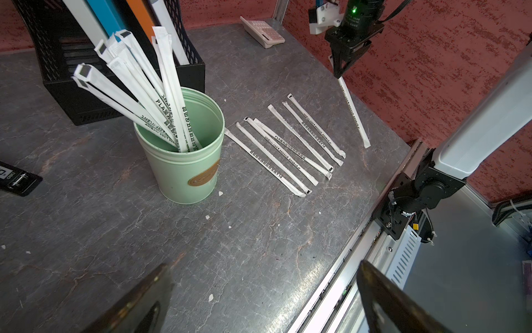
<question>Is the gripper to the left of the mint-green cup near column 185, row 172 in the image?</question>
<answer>nope</answer>
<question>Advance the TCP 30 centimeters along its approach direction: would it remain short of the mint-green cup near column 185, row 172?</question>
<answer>nope</answer>
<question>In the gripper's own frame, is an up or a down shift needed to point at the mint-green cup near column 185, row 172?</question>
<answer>down</answer>
